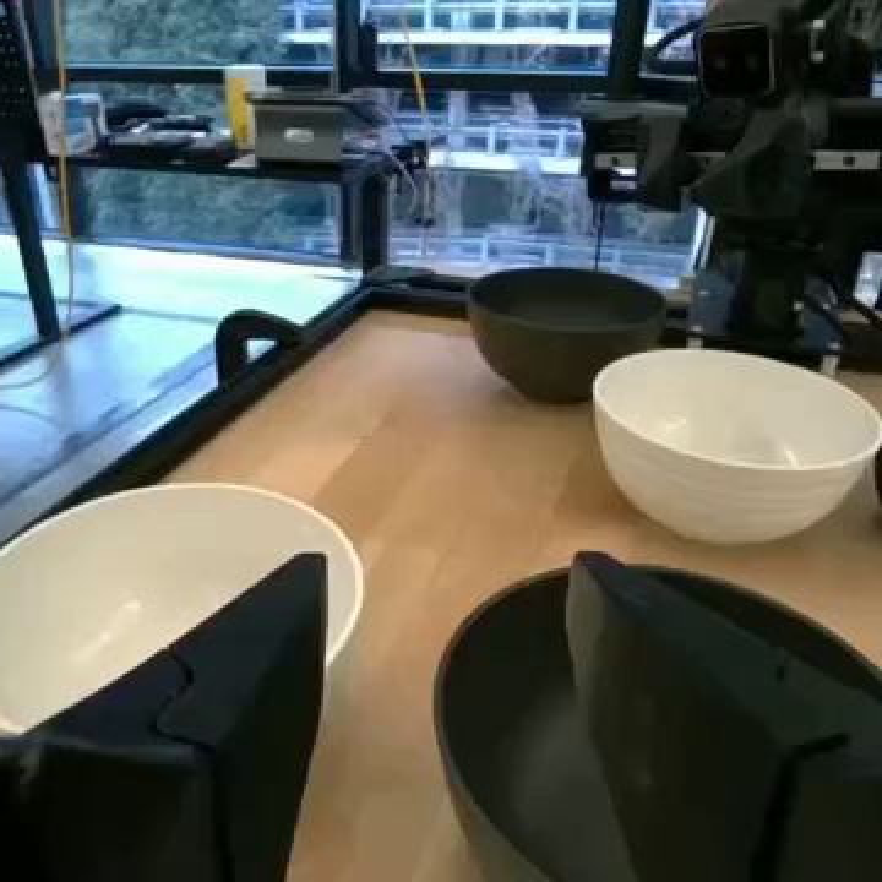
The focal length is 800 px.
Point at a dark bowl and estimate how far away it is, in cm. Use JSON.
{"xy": [572, 302], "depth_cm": 70.6}
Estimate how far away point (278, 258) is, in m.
3.676
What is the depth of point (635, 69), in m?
1.168
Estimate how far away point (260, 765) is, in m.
0.071
